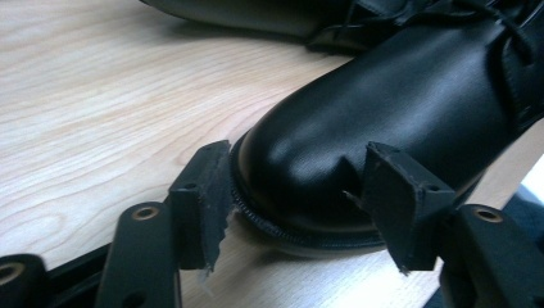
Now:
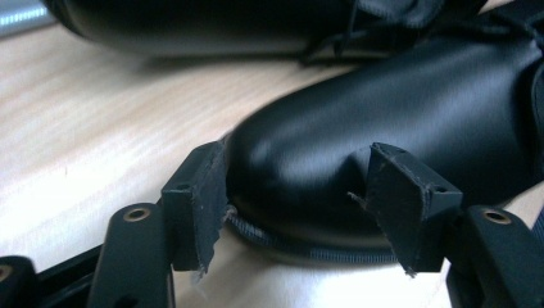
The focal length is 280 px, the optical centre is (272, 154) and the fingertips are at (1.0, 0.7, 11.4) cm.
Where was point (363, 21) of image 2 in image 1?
[360, 16]
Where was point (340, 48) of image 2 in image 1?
[338, 37]
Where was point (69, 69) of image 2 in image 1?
[111, 20]
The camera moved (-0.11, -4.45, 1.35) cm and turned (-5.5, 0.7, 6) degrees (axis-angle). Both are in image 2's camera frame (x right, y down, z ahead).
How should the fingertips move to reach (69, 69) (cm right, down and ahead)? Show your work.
Same point in image 1: (111, 20)
Lens distortion: small
With the camera's turn undone = (111, 20) rotated by (5.5, -0.7, -6) degrees = (83, 3)
Parallax in y = 3 − 69 = -66 px
Pixels from centre = 3 − 154 = -151 px
Depth = (focal length × move down − pixels from centre × move ahead) ÷ parallax = (280 × (-4.45) − (-151) × 1.35) ÷ (-66) = (-1246 − (-203.85)) ÷ (-66) = -1042.15 ÷ (-66) = 15.8 cm
Right of the camera = (x − centre x) × depth ÷ focal length = (69 − 272) × 15.8 ÷ 280 = -11.5 cm
Down from the camera = (y − centre y) × depth ÷ focal length = (69 − 154) × 15.8 ÷ 280 = -4.8 cm
Offset = (right, down, depth) − fingertips = (-11.5, -4.8, 15.8) − (1.0, 0.7, 11.4) = (-12.5, -5.5, 4.4) cm
Would closing now pinch that exact spot? no
